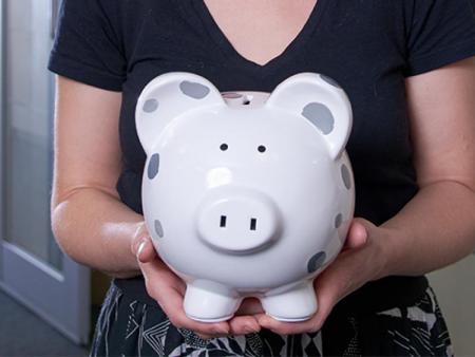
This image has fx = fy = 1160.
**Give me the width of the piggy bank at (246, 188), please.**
about 0.181 m

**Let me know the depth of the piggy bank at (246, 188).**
about 0.959 m

